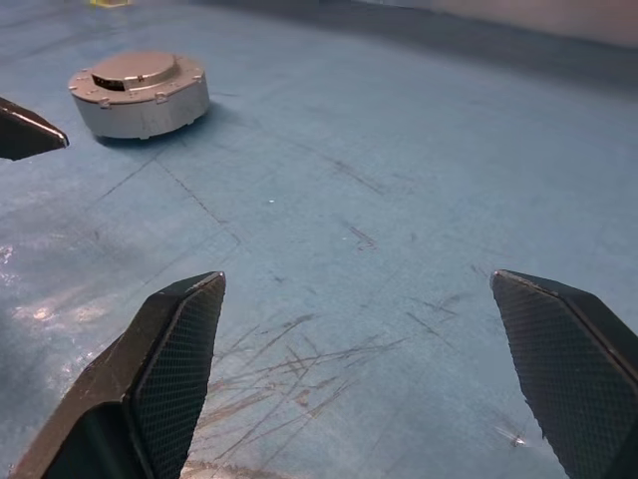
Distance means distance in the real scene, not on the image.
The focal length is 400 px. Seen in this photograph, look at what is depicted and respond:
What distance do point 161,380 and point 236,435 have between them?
0.276ft

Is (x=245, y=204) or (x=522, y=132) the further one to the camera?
(x=522, y=132)

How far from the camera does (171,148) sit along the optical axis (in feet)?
0.944

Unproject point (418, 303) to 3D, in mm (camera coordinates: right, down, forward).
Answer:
(45, 29, 178)

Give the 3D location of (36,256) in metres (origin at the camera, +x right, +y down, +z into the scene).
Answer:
(-0.151, 0.009, 0.208)

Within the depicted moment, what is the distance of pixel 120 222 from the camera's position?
0.228 m

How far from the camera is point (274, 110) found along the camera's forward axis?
1.069 ft

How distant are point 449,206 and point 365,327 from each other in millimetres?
102

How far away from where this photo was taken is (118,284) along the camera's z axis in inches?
7.63

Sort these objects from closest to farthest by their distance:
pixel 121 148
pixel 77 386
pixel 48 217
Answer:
pixel 77 386 → pixel 48 217 → pixel 121 148

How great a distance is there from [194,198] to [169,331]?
7.30 inches

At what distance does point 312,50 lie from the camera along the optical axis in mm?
425

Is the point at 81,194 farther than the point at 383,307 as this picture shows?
Yes

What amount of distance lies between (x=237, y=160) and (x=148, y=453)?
0.759 ft

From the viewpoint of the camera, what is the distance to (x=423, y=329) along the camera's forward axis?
0.167m

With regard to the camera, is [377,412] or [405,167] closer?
[377,412]

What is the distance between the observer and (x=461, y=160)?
26.7 centimetres

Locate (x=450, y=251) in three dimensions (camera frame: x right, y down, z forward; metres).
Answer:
(0.068, 0.006, 0.203)

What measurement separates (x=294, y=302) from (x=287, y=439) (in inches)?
2.36

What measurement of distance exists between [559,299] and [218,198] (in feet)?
0.662

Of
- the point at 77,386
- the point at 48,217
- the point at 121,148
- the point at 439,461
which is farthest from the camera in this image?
the point at 121,148

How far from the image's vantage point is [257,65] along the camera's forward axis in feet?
1.308

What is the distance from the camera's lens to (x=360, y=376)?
15.2cm
